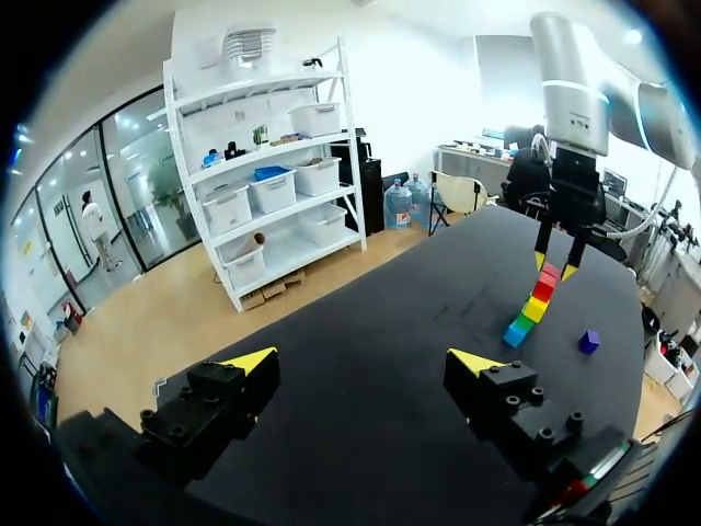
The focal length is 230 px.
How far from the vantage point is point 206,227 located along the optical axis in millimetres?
1080

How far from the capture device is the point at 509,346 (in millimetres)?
306

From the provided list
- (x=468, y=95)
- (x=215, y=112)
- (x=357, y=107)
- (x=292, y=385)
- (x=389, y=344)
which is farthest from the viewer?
(x=468, y=95)

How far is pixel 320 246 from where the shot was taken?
1.693 meters

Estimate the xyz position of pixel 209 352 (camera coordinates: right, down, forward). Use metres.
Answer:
(-0.939, 0.525, 1.143)

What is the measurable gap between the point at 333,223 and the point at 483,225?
1.172 m

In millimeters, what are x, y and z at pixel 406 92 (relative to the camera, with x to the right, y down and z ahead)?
(508, -1930, 1967)

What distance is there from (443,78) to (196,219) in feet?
10.200

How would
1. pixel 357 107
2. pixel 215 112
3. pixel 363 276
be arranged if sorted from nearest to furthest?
1. pixel 363 276
2. pixel 215 112
3. pixel 357 107

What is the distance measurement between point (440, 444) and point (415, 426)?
42mm

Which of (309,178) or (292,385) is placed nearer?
(292,385)

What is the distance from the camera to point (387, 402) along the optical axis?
268mm

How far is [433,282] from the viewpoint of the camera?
0.459 meters

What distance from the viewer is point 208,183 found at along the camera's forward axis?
51.60 inches

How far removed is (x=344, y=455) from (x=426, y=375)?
0.522ft

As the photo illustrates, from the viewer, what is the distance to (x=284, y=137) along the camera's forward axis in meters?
1.360

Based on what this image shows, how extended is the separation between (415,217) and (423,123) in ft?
4.021

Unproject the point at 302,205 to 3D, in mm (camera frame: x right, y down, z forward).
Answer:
(-371, -400, 1412)

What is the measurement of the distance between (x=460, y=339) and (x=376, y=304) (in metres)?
0.166

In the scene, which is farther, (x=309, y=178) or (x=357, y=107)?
(x=357, y=107)

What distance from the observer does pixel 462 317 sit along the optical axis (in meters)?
0.375

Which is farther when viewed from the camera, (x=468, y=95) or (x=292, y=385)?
(x=468, y=95)

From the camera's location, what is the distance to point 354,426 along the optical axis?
24.2cm
